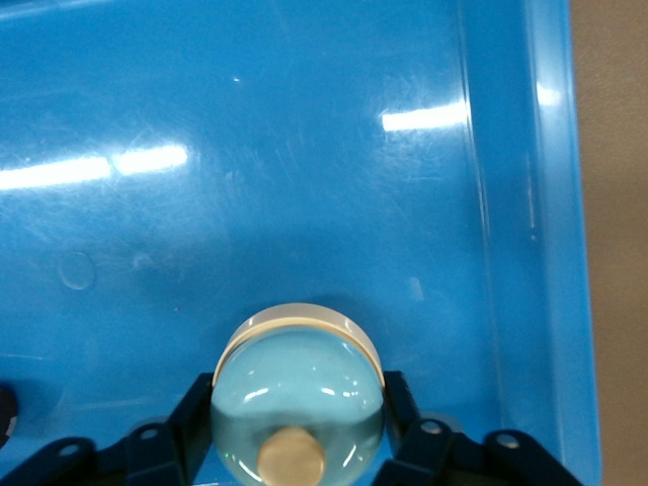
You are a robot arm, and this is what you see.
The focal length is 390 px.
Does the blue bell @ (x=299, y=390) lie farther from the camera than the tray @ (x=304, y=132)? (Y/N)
N

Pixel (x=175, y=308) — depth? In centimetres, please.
That's 16.9 centimetres.

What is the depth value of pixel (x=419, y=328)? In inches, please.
6.5 inches or so.

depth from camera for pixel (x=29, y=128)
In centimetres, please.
The camera is 16.1 centimetres from pixel (x=29, y=128).

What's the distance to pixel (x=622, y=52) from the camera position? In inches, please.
Somewhere near 5.9 inches.

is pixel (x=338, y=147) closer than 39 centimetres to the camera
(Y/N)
Y

